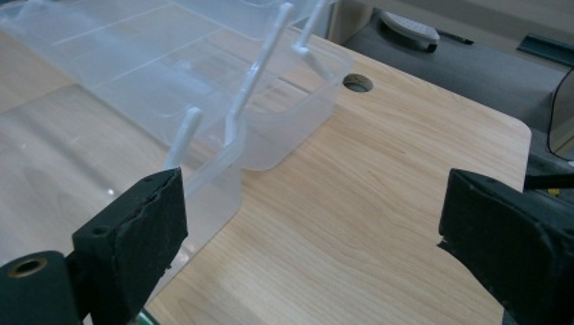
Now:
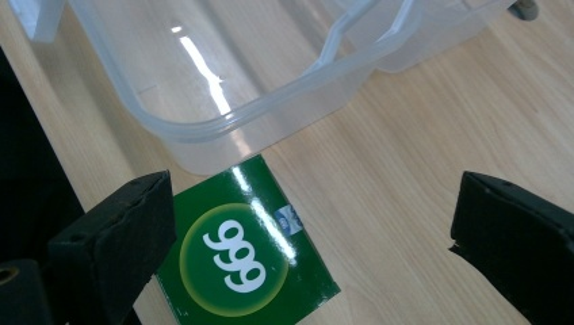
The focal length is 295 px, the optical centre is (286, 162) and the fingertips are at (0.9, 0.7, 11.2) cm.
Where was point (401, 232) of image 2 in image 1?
[328, 310]
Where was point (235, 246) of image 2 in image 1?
out of view
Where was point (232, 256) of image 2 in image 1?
out of view
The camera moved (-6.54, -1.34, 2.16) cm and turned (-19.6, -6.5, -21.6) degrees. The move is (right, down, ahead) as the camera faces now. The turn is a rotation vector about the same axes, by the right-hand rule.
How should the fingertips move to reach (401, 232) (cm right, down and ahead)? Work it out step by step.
In image 1: (328, 310)
Lens distortion: small
Corrected for the turn = (328, 310) rotated by (19.6, 6.5, 21.6) degrees = (321, 212)
Parallax in x = 321 - 401 = -80 px
Pixels from centre = 321 - 286 = 35 px
Depth = (focal length * move right - pixels from centre * move ahead) / parallax = (295 * (-6.54) - 35 * 2.16) / (-80) = (-1929.3 - 75.6) / (-80) = -2004.9 / (-80) = 25.1 cm
Right of the camera = (x - centre x) * depth / focal length = (401 - 286) * 25.1 / 295 = 9.8 cm
Down from the camera = (y - centre y) * depth / focal length = (232 - 162) * 25.1 / 295 = 6.0 cm
Offset = (right, down, depth) - fingertips = (9.8, 6.0, 25.1) - (0.9, 0.7, 11.2) = (8.9, 5.3, 13.9) cm
If I closed now, would that point be between the fingertips? no
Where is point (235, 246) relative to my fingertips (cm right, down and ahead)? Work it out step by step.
In image 1: out of view, so can't triangulate
Estimated depth ≈ 14.9 cm
Right of the camera = (x - centre x) * depth / focal length = (235 - 286) * 14.9 / 295 = -2.6 cm
Down from the camera = (y - centre y) * depth / focal length = (246 - 162) * 14.9 / 295 = 4.2 cm
Offset = (right, down, depth) - fingertips = (-2.6, 4.2, 14.9) - (0.9, 0.7, 11.2) = (-3.5, 3.5, 3.7) cm
If I closed now, would that point be between the fingertips? no
